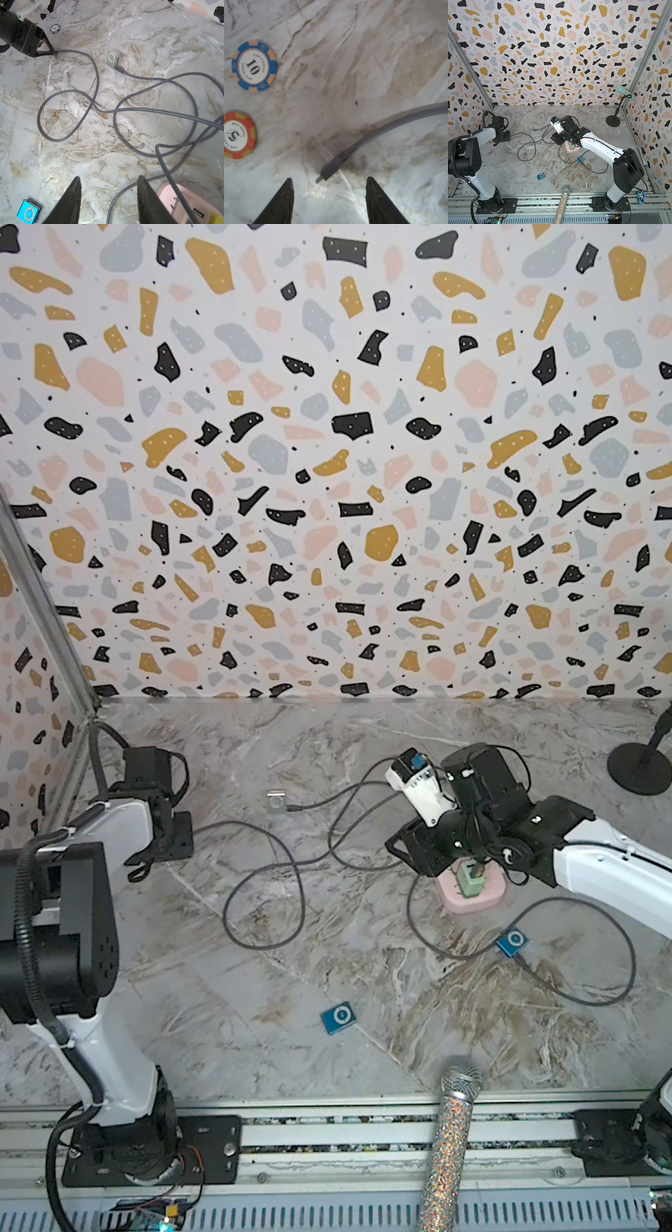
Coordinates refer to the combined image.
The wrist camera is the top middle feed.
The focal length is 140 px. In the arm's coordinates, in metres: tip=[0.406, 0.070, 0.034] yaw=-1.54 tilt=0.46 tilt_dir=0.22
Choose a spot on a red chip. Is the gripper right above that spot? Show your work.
Red chip: pixel (235, 135)
Going straight down, the gripper lands at: (330, 173)
Gap right in the image ≈ -0.086 m
Gap up in the image ≈ 0.027 m
Image right, in the arm's axes = (cos(yaw), sin(yaw)) = (cos(-1.54), sin(-1.54)) = (0.031, -1.000)
Image up, in the arm's axes = (-sin(yaw), cos(yaw)) = (1.000, 0.031)
Move = gap right · image right + gap up · image up = -0.086 · (0.031, -1.000) + 0.027 · (1.000, 0.031) = (0.024, 0.087) m
Target = tip + move = (0.406, 0.070) + (0.024, 0.087) = (0.430, 0.157) m
Length of the move = √(0.024² + 0.087²) = 0.090 m
Lined up (within 0.02 m)? 0.090 ≥ 0.02, so no
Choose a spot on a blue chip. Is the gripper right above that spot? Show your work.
Blue chip: pixel (254, 66)
Going straight down, the gripper lands at: (330, 173)
Gap right in the image ≈ -0.066 m
Gap up in the image ≈ 0.084 m
Image right, in the arm's axes = (cos(yaw), sin(yaw)) = (cos(-1.54), sin(-1.54)) = (0.031, -1.000)
Image up, in the arm's axes = (-sin(yaw), cos(yaw)) = (1.000, 0.031)
Move = gap right · image right + gap up · image up = -0.066 · (0.031, -1.000) + 0.084 · (1.000, 0.031) = (0.082, 0.069) m
Target = tip + move = (0.406, 0.070) + (0.082, 0.069) = (0.488, 0.139) m
Length of the move = √(0.082² + 0.069²) = 0.107 m
Lined up (within 0.02 m)? 0.107 ≥ 0.02, so no
